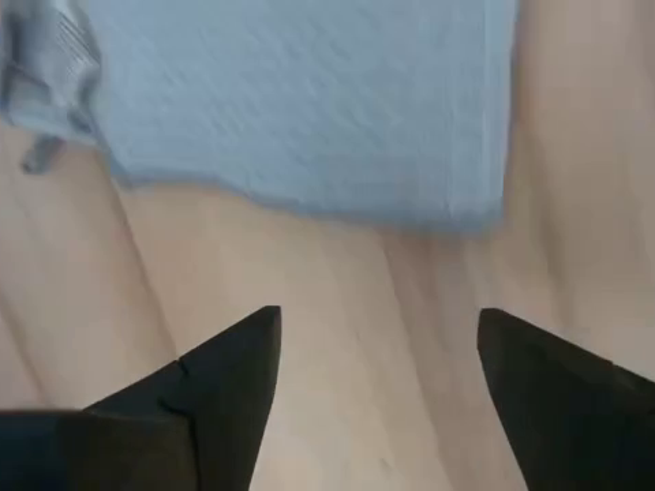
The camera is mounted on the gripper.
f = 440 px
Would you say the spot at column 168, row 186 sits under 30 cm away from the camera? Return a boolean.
true

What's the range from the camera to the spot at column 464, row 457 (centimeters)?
15.7 cm

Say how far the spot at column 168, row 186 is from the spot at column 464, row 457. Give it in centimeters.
15.7 cm

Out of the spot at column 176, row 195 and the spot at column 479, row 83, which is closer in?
the spot at column 479, row 83

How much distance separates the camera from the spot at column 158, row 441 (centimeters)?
4.9 cm

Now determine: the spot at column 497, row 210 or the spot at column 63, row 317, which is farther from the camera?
the spot at column 63, row 317

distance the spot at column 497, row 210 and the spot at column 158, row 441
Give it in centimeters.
11.0 cm

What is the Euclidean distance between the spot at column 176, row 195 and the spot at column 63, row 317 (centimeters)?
12.2 cm

